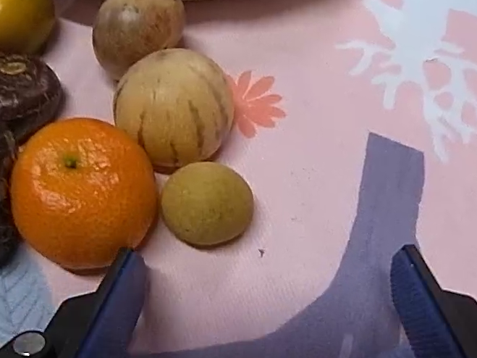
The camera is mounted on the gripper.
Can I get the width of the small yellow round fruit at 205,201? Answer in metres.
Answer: Just about 0.028 metres.
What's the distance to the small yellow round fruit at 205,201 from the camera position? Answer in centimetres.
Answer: Roughly 12.6 centimetres.
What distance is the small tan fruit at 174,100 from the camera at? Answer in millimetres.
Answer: That's 135 millimetres.
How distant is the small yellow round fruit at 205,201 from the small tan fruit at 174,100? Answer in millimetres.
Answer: Close to 33 millimetres.
